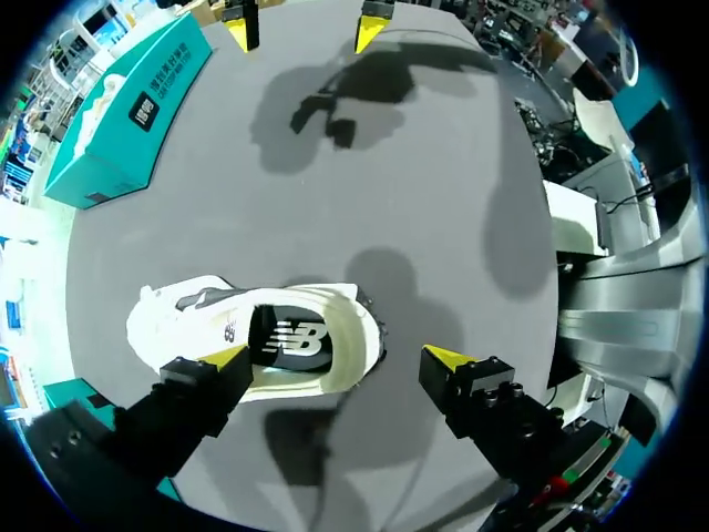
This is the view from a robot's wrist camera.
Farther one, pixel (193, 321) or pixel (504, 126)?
pixel (504, 126)
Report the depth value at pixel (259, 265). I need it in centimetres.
about 24.0 cm
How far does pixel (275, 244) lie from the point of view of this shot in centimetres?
about 24.2 cm
